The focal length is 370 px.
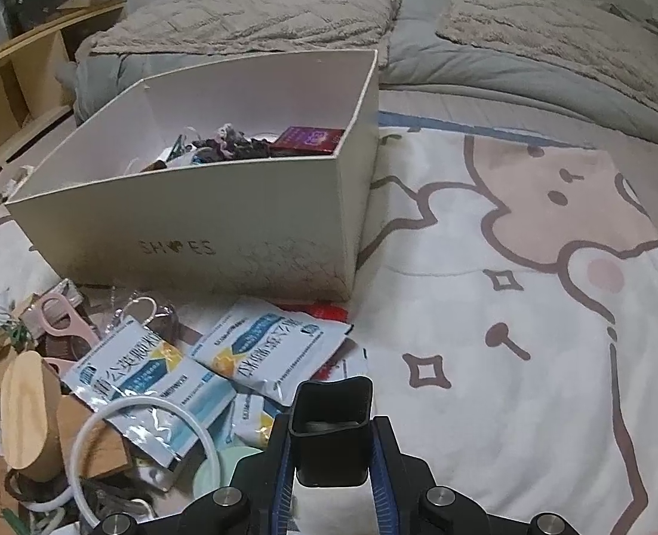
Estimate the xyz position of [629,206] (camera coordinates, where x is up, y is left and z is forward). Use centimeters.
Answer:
(9.1, -34.7, 32.4)

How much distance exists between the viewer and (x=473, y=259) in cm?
28.4

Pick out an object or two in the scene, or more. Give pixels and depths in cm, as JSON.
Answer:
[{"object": "black cup", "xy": [330, 430], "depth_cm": 9.3}, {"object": "box", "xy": [211, 221], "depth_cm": 22.4}]

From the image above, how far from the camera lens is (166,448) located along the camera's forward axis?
0.514 ft

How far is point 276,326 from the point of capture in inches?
9.06

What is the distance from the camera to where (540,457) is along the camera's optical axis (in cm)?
16.3

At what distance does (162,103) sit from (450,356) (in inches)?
18.30

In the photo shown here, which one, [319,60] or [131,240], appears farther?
[319,60]

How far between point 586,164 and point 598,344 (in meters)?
0.281

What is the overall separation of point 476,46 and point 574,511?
0.781 m

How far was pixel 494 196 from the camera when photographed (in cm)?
35.3

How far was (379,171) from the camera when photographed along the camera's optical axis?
374 mm

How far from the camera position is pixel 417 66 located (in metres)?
0.646

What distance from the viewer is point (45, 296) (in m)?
0.212

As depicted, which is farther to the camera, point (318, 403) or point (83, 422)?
point (83, 422)

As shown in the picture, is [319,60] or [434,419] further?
[319,60]

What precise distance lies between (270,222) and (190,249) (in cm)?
7.0

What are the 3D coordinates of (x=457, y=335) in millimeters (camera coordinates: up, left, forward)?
(-43, -85, 230)
